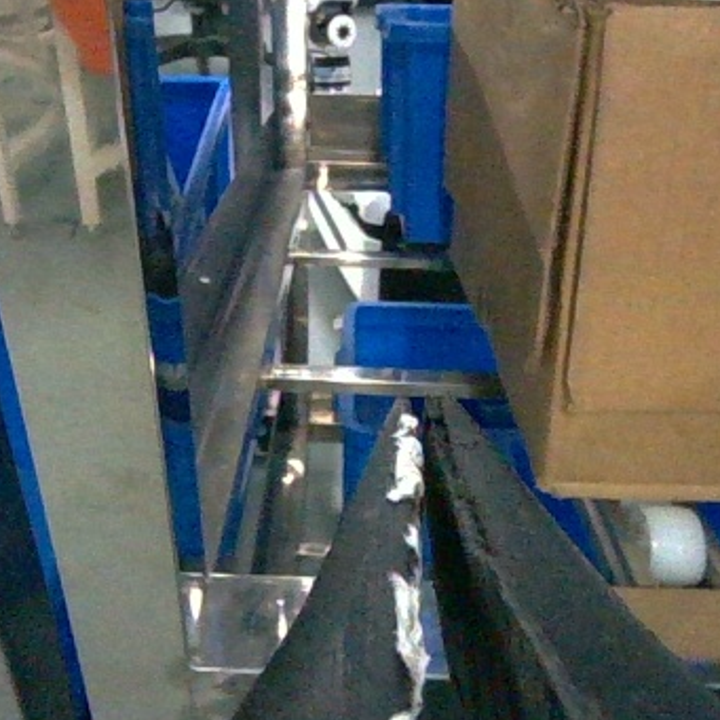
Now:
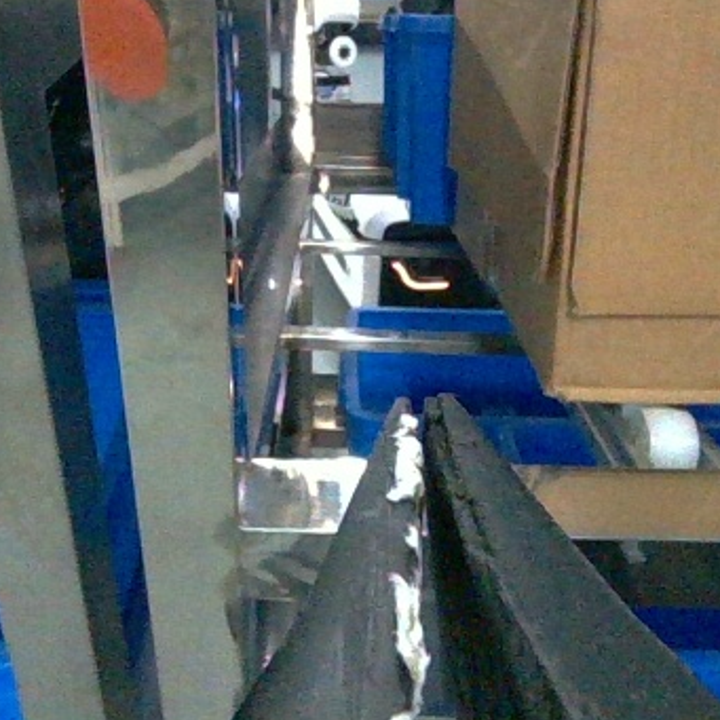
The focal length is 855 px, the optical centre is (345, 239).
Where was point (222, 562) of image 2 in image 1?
[173, 697]
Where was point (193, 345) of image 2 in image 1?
[123, 497]
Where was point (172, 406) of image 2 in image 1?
[107, 553]
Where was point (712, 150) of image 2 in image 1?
out of view
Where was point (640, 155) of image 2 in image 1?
[648, 239]
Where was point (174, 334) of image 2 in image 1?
[104, 483]
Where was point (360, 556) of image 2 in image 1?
on the gripper
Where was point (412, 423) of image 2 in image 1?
on the gripper
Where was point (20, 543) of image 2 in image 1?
out of view
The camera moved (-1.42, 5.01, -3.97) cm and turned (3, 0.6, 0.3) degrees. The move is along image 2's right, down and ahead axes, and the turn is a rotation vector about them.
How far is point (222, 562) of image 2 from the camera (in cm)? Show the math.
In image 1: (173, 697)
Lens distortion: small
Without the rotation = (173, 697) rotated by (-3, -0.6, -0.3) degrees = (161, 758)
Disparity in y = 758 - 562 = 196 px
Pixels from centre = 758 - 239 = 519 px
Depth = (focal length · move down - pixels from centre · move ahead) / disparity = (855 · 5.01 - 519 · (-3.97)) / 196 = (4283.55 - (-2060.43)) / 196 = 6343.98 / 196 = 32.4 cm
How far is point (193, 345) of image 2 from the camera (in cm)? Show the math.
In image 1: (123, 497)
Lens distortion: small
Without the rotation = (123, 497) rotated by (-3, -0.6, -0.3) degrees = (111, 549)
Disparity in y = 549 - 345 = 204 px
Pixels from centre = 549 - 239 = 310 px
Depth = (focal length · move down - pixels from centre · move ahead) / disparity = (855 · 5.01 - 310 · (-3.97)) / 204 = (4283.55 - (-1230.7)) / 204 = 5514.25 / 204 = 27.0 cm
